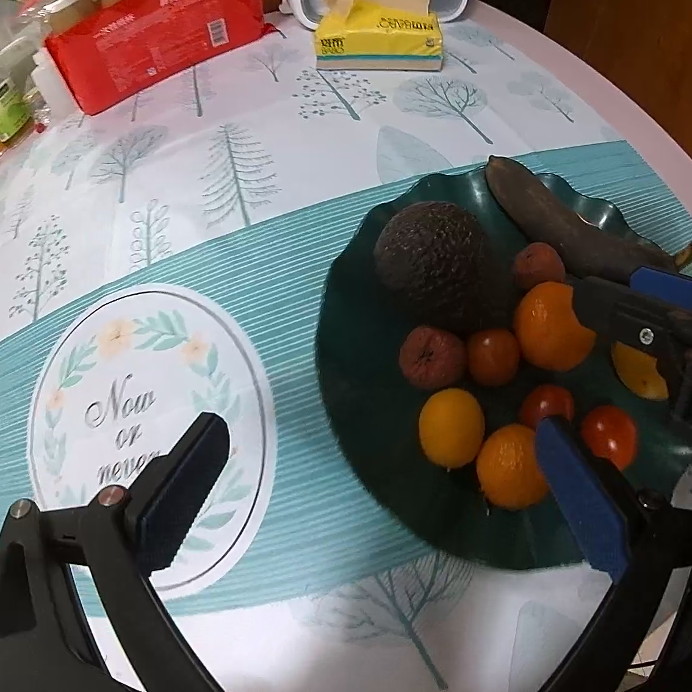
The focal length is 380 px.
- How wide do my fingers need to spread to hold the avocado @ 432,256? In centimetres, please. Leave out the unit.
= 5.4
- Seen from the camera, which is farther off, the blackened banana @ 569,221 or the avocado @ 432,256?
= blackened banana
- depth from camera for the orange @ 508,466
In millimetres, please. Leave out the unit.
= 142
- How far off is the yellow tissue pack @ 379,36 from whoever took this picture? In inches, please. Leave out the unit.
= 12.2
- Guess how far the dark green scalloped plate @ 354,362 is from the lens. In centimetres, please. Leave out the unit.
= 18.4
